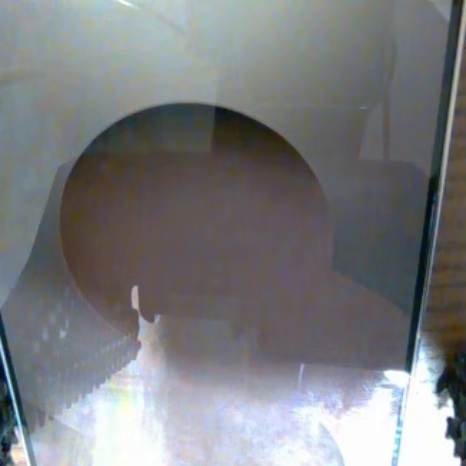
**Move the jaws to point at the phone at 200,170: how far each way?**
left: 0.7 cm / up: 4.3 cm

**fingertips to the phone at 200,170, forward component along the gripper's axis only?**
0.5 cm

